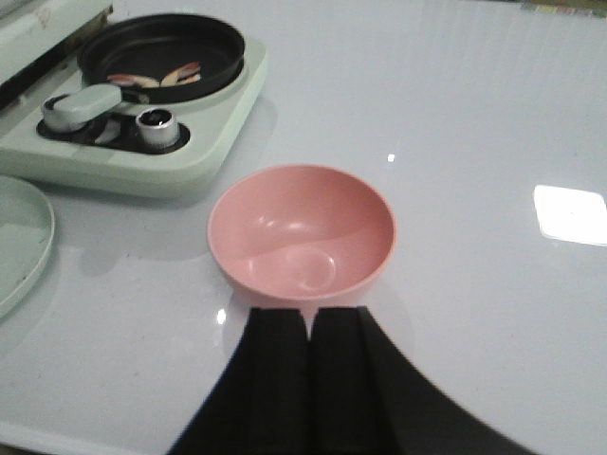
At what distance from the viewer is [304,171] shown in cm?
37.9

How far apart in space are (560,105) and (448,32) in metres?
0.225

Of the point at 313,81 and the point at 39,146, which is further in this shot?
the point at 313,81

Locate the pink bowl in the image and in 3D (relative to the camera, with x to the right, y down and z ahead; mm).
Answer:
(301,232), at (0, 13, 386)

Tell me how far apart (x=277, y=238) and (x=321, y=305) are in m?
0.095

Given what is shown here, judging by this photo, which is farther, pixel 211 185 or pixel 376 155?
pixel 376 155

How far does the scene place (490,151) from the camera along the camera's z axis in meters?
0.497

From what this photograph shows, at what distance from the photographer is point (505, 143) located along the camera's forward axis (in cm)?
50.6

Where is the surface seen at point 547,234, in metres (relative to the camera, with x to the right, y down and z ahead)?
(0.213, 0.016, 0.407)

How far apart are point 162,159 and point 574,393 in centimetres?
33.8

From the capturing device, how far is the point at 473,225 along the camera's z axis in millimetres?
415

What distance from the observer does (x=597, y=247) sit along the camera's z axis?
396mm

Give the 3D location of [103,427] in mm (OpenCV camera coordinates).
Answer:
(-118, 127, 283)

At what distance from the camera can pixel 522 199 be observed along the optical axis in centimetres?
44.0

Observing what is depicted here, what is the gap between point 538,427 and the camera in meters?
0.285

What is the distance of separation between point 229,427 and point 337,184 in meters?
0.313

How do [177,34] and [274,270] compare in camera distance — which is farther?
[177,34]

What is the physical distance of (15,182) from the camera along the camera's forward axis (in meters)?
0.411

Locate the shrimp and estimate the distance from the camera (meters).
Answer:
(171, 79), 0.478 meters
